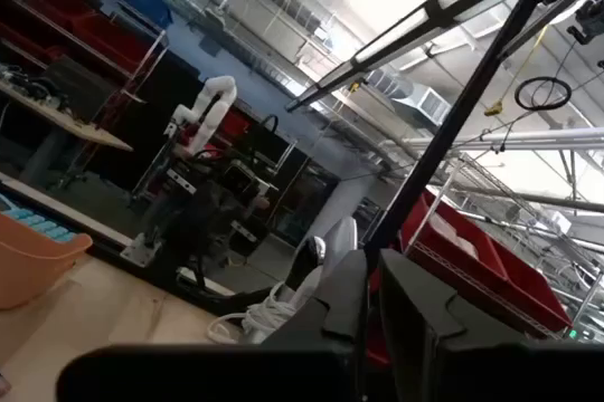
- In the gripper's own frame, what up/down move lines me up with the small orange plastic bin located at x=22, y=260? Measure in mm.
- down 133 mm
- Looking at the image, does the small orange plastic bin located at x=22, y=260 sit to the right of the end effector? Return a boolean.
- false
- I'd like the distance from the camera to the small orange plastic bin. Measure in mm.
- 384 mm
